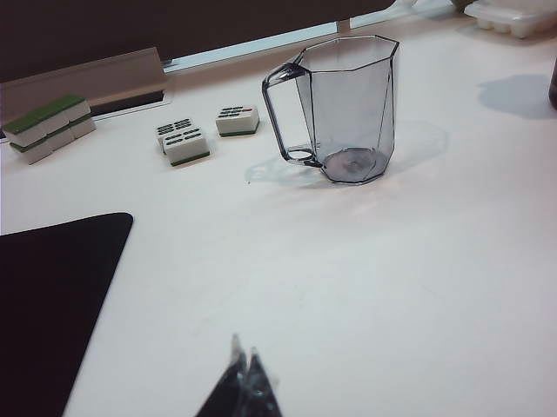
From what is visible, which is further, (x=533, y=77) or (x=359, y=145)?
(x=533, y=77)

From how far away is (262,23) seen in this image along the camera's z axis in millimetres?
666

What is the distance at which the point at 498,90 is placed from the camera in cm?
43.1

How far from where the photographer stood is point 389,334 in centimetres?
22.5

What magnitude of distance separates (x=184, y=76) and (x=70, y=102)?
0.662 ft

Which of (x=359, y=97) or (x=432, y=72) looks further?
(x=432, y=72)

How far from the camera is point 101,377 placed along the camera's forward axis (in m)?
0.235

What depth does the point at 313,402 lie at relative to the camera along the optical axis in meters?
0.202

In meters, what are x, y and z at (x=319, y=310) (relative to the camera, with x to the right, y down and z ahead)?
(0.023, 0.064, 0.246)

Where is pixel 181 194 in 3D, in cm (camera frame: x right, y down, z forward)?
(-9.8, -1.3, 38.0)

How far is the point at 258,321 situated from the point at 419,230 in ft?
0.431

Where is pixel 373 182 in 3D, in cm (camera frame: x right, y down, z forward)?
(7.8, -2.1, 34.1)

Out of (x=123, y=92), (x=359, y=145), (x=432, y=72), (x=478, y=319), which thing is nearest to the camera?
(x=478, y=319)

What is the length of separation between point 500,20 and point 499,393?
0.504 meters

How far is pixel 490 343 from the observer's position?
0.211 meters

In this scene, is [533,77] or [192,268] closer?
[192,268]

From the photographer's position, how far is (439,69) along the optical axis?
1.643 ft

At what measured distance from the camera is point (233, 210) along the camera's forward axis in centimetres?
34.4

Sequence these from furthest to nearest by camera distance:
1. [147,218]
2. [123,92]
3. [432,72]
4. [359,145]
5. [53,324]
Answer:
[123,92] > [432,72] > [147,218] > [359,145] > [53,324]

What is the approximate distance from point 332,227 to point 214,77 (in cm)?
42.5

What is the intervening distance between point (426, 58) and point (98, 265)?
47.5 centimetres

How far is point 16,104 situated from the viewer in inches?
25.40

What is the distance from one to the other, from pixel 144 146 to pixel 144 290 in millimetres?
245
